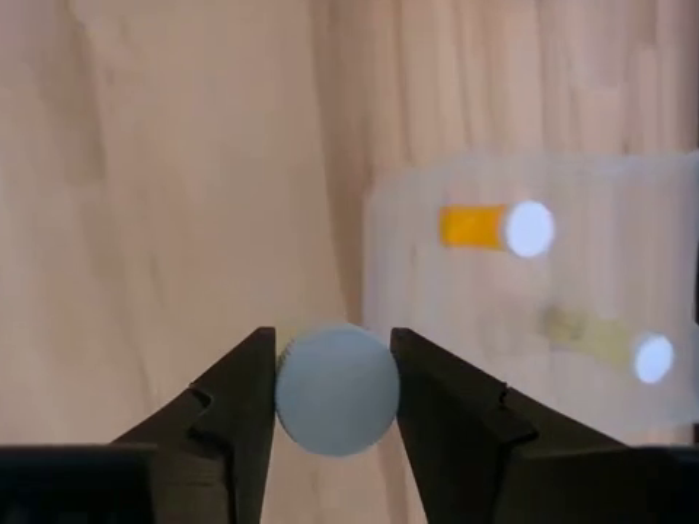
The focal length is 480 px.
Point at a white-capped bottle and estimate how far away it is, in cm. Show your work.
Pixel: (338, 389)
Edges: (337, 325), (337, 456)
Size in pixels = 456 - 325 = 131 px
Real size ~ 2.6 cm
Distance from the camera = focal length * real size / size in pixels = 480 * 2.6 / 131 = 9.5 cm
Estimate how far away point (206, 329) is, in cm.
24.9
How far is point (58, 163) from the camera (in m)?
0.22
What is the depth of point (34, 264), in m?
0.22
